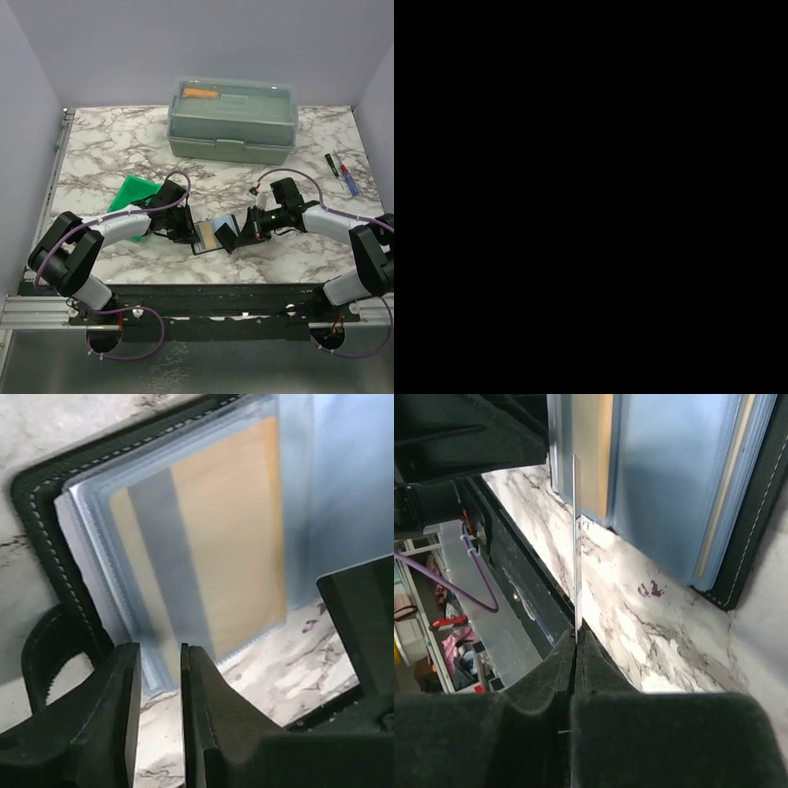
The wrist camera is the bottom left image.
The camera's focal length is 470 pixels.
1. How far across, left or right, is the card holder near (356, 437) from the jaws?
For the card holder near (356, 437): 6 centimeters to the right.
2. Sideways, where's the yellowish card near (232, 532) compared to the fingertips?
I'd say 2 centimeters to the right.
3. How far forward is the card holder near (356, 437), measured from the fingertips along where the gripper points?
Still 6 centimeters.
